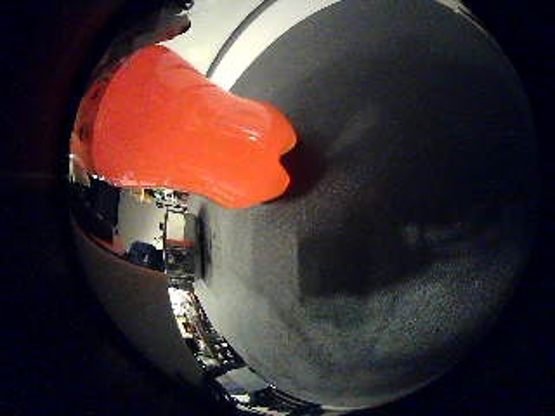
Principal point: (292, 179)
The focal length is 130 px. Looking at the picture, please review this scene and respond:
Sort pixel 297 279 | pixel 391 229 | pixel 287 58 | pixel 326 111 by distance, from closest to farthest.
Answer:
1. pixel 391 229
2. pixel 297 279
3. pixel 326 111
4. pixel 287 58

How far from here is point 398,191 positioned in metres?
0.048

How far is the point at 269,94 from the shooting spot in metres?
0.158

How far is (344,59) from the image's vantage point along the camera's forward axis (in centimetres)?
8.9

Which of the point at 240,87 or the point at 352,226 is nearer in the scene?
the point at 352,226

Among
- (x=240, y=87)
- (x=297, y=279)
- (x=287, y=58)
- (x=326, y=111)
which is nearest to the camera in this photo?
(x=297, y=279)

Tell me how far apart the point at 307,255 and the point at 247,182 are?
0.187 feet

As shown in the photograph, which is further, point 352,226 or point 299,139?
point 299,139

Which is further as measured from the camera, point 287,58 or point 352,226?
point 287,58

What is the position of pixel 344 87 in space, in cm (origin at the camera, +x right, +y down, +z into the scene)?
(3.0, -6.2, 8.2)

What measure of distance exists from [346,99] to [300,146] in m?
0.045

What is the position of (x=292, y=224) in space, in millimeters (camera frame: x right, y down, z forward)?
(-7, 32, 80)

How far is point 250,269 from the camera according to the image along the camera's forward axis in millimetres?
94

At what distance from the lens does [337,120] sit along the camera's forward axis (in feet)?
0.257

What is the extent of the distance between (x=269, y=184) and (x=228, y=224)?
102 mm

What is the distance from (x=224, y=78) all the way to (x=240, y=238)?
72.4 centimetres

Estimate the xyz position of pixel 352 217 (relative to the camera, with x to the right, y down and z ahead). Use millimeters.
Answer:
(24, 21, 58)

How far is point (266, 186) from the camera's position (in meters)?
0.085

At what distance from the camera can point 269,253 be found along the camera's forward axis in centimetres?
8.5

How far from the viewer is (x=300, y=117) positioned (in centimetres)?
10.2

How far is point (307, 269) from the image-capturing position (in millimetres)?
63

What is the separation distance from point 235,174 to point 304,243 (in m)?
0.058
